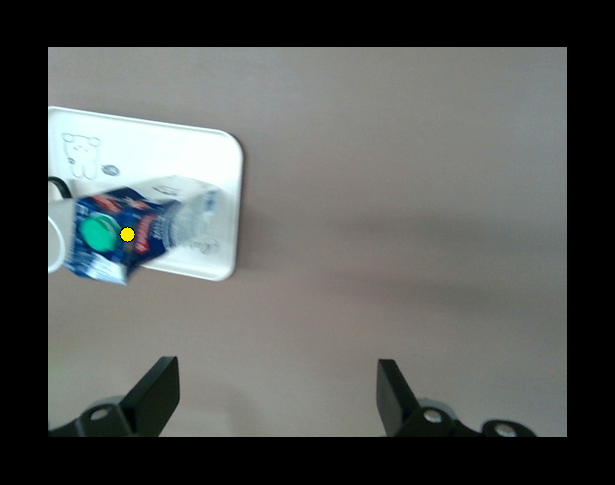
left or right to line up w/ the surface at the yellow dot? left
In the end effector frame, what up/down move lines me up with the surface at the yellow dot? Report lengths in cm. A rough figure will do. up by 5 cm
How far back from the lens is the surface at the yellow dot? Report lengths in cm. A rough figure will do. 31 cm
